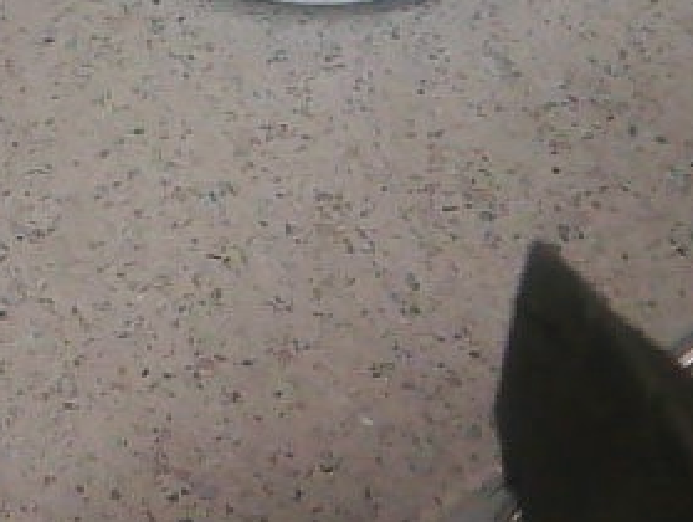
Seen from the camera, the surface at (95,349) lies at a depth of 29.4 centimetres.
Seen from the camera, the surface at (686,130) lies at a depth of 32.8 centimetres.
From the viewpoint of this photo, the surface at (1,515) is 27.7 centimetres away.
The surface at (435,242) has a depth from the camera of 31.0 centimetres.
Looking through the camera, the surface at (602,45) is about 33.8 centimetres away.
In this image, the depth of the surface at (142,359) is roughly 29.3 centimetres.
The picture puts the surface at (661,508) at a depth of 9.3 centimetres.
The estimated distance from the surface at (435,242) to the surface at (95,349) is 8.8 centimetres.
